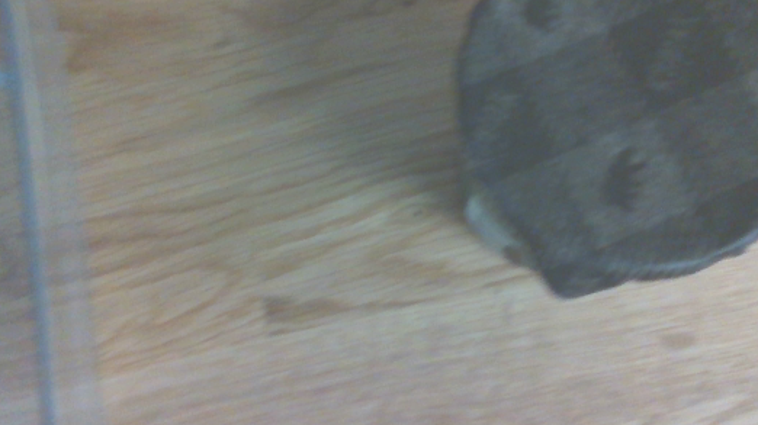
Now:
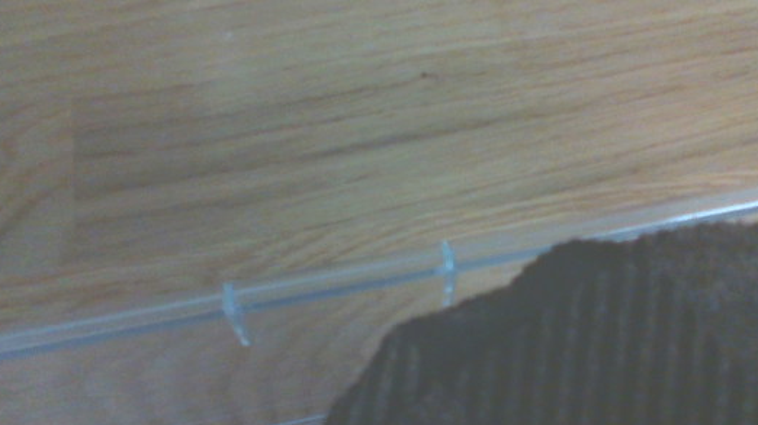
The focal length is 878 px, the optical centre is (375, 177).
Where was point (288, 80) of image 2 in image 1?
out of view
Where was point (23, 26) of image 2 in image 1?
out of view
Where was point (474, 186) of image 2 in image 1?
out of view
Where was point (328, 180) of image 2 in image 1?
out of view
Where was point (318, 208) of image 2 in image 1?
out of view
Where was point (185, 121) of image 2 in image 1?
out of view
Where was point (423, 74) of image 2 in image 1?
out of view
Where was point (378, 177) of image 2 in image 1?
out of view
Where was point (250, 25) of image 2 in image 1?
out of view
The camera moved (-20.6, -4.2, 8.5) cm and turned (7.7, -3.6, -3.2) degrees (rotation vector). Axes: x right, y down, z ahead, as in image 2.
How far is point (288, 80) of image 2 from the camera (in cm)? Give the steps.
Match in image 1: out of view, so can't triangulate
Depth ≈ 25.8 cm
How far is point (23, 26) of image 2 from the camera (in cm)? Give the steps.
Match in image 1: out of view, so can't triangulate
Depth ≈ 26.4 cm
